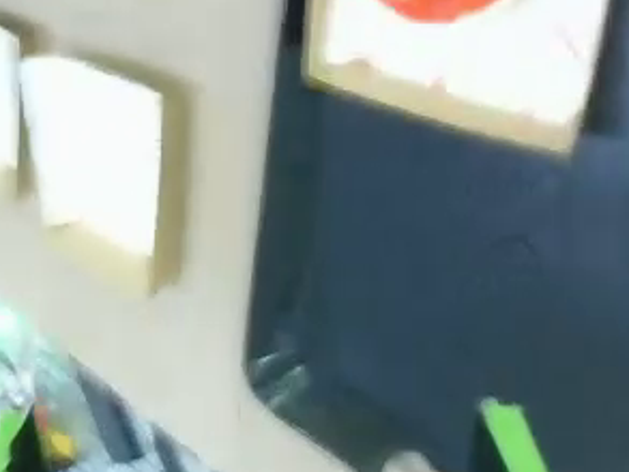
What's the additional depth of pixel x=366, y=207 compared with pixel x=621, y=237 (cm)? Answer in JSON. -> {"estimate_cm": 8.2}
Check if pixel x=106, y=97 is closer to camera than pixel x=492, y=26. Answer in JSON. -> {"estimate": false}
What distance separates pixel x=524, y=325 from the camera (cm)? Answer in JSON. -> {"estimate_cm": 35.6}
